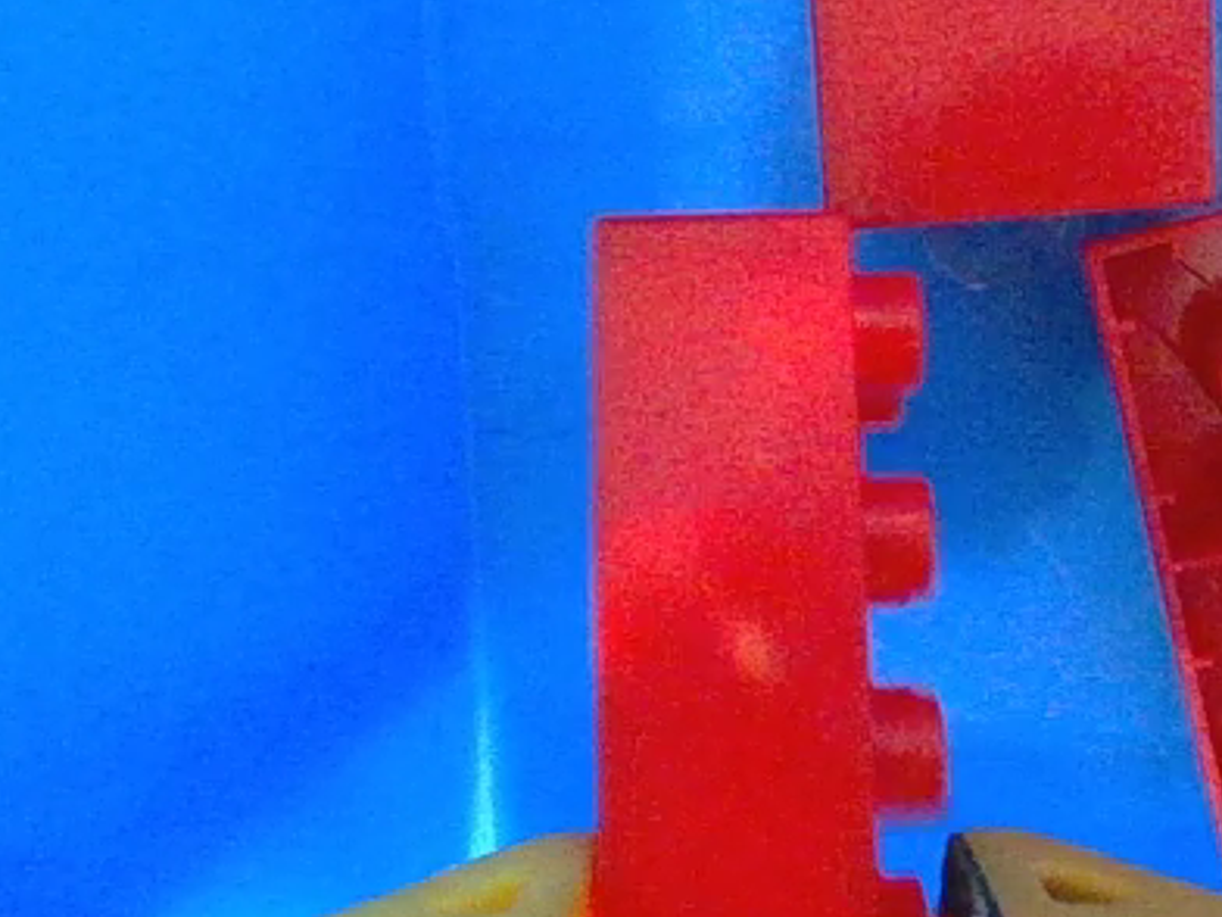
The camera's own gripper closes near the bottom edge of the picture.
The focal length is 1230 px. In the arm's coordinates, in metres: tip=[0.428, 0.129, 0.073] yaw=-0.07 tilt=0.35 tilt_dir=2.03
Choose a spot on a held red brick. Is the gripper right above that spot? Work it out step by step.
Held red brick: at (727, 622)
Going straight down, the gripper lands at: (778, 900)
Offset right in the picture ≈ -0.001 m
Offset up in the picture ≈ 0.025 m
Picture right, in the arm's axes = (cos(yaw), sin(yaw)) = (cos(-0.07), sin(-0.07)) = (0.998, -0.070)
Picture up, in the arm's axes = (-sin(yaw), cos(yaw)) = (0.070, 0.998)
Move = offset right × picture right + offset up × picture up = -0.001 × (0.998, -0.070) + 0.025 × (0.070, 0.998) = (0.001, 0.025) m
Goal = tip + move = (0.428, 0.129) + (0.001, 0.025) = (0.429, 0.154) m
Length of the move = √(0.001² + 0.025²) = 0.025 m
Lined up (within 0.02 m)? 0.025 ≥ 0.02, so no
